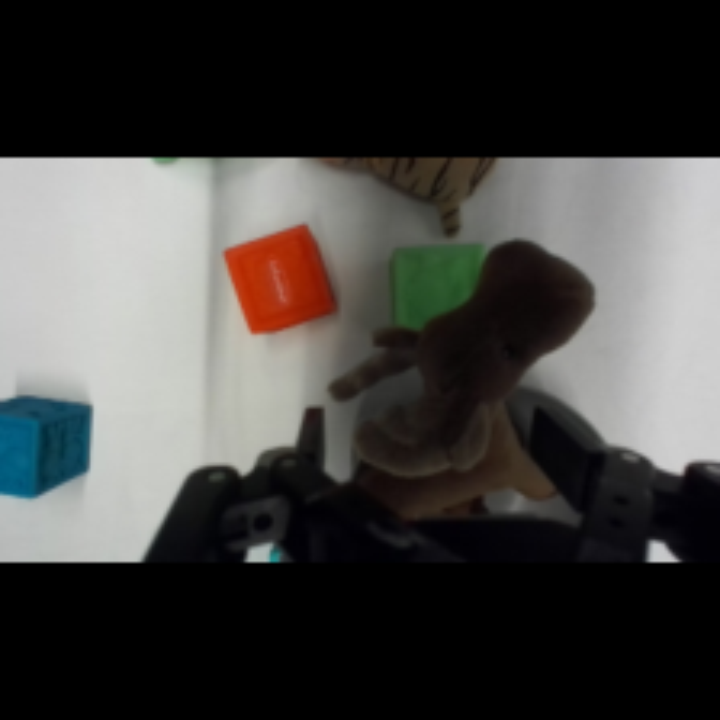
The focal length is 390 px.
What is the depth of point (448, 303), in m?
0.241
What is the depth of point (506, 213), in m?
0.283
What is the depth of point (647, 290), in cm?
28.7
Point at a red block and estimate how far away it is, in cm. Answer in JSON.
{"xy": [278, 278], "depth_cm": 24.1}
